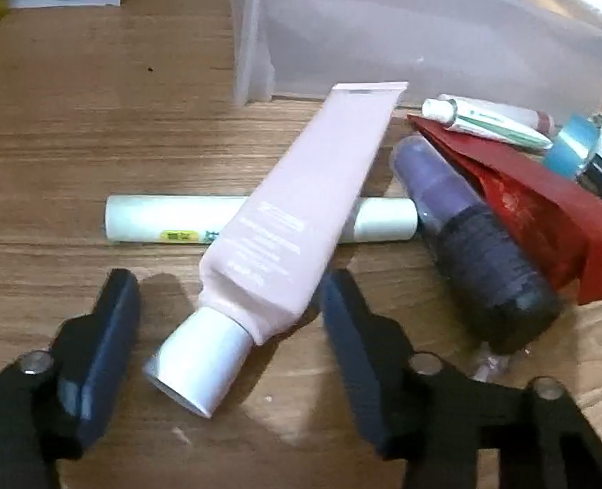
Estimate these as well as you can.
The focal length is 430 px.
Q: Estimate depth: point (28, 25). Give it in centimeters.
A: Around 21.3 cm
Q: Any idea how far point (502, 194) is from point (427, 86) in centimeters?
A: Around 8.8 cm
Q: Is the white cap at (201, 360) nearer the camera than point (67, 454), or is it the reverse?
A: Point (67, 454)
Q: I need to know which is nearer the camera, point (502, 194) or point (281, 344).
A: Point (281, 344)
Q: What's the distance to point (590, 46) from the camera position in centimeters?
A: Around 19.5 cm
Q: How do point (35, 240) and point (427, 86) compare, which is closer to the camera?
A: Point (35, 240)
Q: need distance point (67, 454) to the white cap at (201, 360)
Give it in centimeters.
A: Around 4.2 cm
